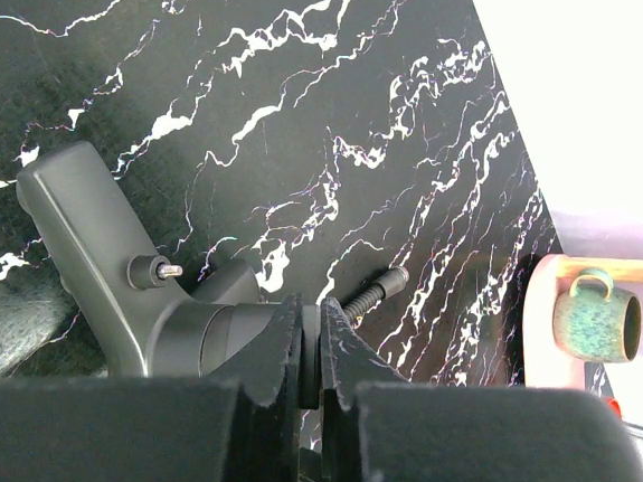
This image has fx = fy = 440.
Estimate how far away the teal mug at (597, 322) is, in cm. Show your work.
True size ≈ 12.4 cm
Edge pixels: (597, 268), (597, 361)
Size in the image = 361 - 268 = 93 px
Distance = focal length × true size / size in the image = 440 × 12.4 / 93 = 58.7 cm
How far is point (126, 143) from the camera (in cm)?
25.7
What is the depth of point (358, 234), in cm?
38.7
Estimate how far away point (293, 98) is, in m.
0.336
